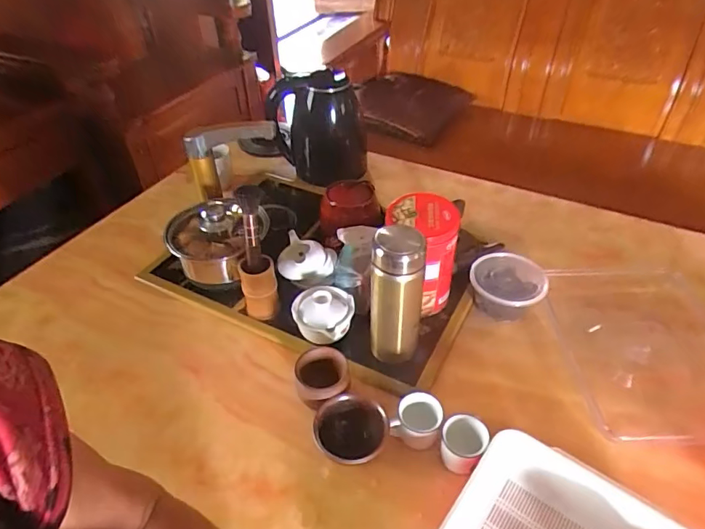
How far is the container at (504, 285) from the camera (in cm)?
75.1
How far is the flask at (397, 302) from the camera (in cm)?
63.9
